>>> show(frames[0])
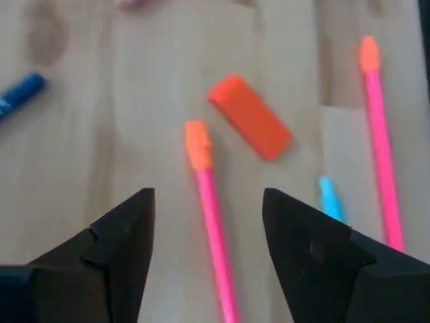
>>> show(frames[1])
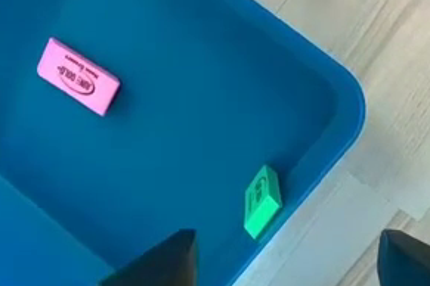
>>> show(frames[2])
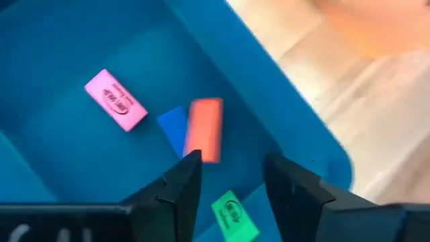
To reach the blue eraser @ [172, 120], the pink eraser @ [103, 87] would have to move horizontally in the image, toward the right.
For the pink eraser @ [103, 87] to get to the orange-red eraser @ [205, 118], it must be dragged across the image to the right.
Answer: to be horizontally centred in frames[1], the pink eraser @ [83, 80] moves right.
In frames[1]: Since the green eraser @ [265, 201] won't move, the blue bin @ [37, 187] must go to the right in the image to meet it.
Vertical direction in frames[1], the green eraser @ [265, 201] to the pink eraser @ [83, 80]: up.
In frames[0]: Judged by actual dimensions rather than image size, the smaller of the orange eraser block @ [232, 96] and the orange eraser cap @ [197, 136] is the orange eraser cap.
